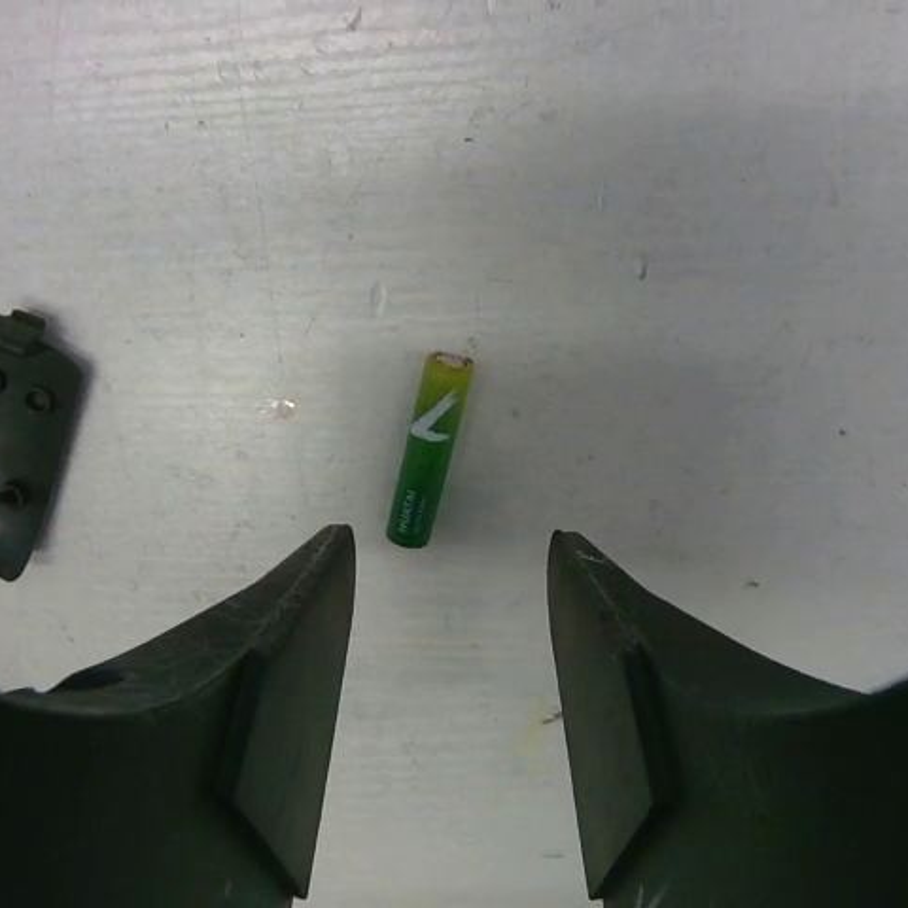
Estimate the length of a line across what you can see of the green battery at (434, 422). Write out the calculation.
Actual size ≈ 4.4 cm
Edges: (404, 544), (452, 354)
Size in pixels = sqrt((452 - 404)^2 + (544 - 354)^2) = 196 px
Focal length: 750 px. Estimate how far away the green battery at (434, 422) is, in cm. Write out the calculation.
Distance from the camera = focal length * actual size / size in pixels = 750 * 4.4 / 196 = 16.8 cm
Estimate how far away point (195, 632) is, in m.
0.090
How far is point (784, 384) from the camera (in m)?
0.159
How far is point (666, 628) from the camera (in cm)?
9.2
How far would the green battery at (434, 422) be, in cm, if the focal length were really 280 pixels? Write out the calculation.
Distance from the camera = focal length * actual size / size in pixels = 280 * 4.4 / 196 = 6.3 cm
